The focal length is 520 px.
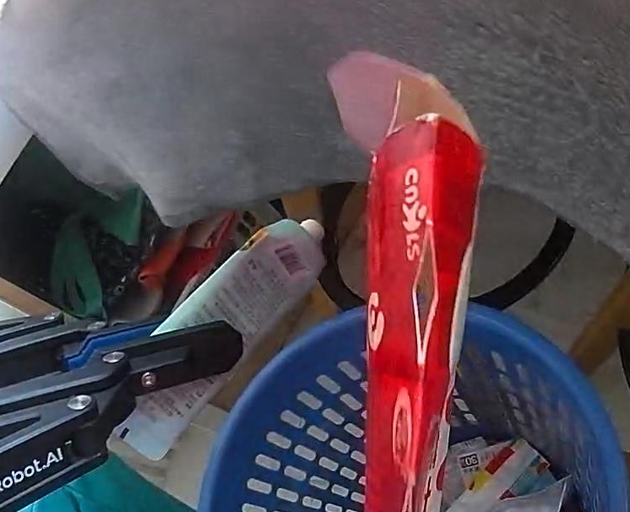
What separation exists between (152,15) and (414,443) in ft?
0.656

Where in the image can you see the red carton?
[412, 355]

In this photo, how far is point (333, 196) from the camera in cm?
68.0

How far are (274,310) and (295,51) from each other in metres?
0.101

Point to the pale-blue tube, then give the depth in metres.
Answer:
(252, 296), 0.187 metres

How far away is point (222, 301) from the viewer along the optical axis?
0.593 feet

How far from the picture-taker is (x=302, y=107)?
230 millimetres

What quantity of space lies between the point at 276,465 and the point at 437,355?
0.292m

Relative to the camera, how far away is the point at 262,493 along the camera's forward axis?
32.7 centimetres

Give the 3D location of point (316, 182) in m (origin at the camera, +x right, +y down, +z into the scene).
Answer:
(0.000, -0.042, 0.295)

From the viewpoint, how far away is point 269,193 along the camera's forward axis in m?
0.321

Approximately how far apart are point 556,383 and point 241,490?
0.210m

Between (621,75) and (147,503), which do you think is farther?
(147,503)

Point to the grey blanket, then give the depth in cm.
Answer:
(623, 17), 9.5 cm

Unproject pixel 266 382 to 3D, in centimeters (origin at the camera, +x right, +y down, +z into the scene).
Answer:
(-3.1, 7.8, 31.9)

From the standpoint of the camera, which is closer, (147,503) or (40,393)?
(40,393)

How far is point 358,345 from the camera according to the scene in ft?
1.056

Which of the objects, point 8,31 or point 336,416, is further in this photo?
point 336,416

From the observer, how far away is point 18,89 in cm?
33.6

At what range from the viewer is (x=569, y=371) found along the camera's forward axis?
22.5cm
